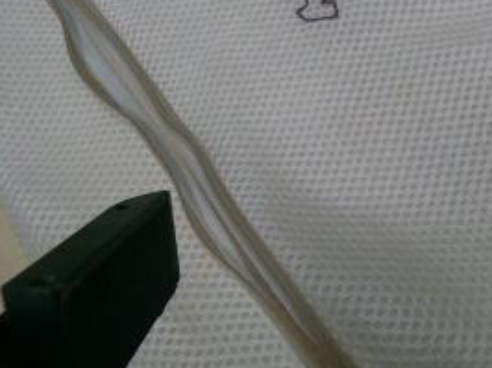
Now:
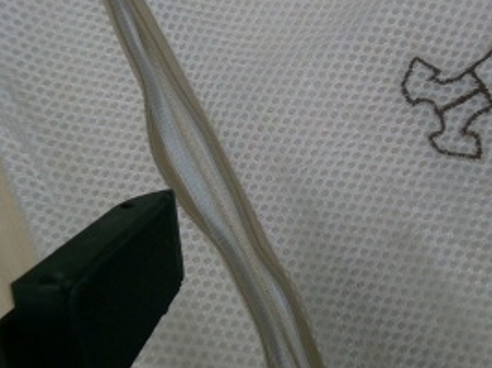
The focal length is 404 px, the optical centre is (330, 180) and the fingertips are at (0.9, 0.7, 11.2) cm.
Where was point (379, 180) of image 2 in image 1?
[260, 49]
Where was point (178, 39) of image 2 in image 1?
out of view
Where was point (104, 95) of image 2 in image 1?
[31, 32]
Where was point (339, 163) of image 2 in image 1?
[226, 44]
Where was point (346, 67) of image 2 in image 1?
out of view
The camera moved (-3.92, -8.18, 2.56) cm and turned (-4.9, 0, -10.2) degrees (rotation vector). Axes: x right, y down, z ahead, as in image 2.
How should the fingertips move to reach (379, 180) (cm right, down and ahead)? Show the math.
Same point in image 1: (260, 49)
Lens distortion: small
Corrected for the turn = (260, 49) rotated by (4.9, 0, 10.2) degrees = (286, -1)
Shift in y = -1 − 180 = -181 px
Pixels from centre = -1 − 180 = -181 px
Depth = (focal length × move down − pixels from centre × move ahead) ÷ shift = (404 × (-8.18) − (-181) × 2.56) ÷ (-181) = (-3304.72 − (-463.36)) ÷ (-181) = -2841.36 ÷ (-181) = 15.7 cm
Right of the camera = (x − centre x) × depth ÷ focal length = (379 − 330) × 15.7 ÷ 404 = 1.9 cm
Down from the camera = (y − centre y) × depth ÷ focal length = (180 − 180) × 15.7 ÷ 404 = 0.0 cm
Offset = (right, down, depth) − fingertips = (1.9, 0.0, 15.7) − (0.9, 0.7, 11.2) = (1.0, -0.7, 4.5) cm
Between the fingers? no
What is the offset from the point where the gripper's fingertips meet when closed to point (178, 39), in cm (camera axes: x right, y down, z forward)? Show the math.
Same point in image 1: out of view, so can't triangulate
Depth ≈ 16.9 cm
Right of the camera = (x − centre x) × depth ÷ focal length = (178 − 330) × 16.9 ÷ 404 = -6.4 cm
Down from the camera = (y − centre y) × depth ÷ focal length = (39 − 180) × 16.9 ÷ 404 = -5.9 cm
Offset = (right, down, depth) − fingertips = (-6.4, -5.9, 16.9) − (0.9, 0.7, 11.2) = (-7.3, -6.6, 5.7) cm
Between the fingers? no
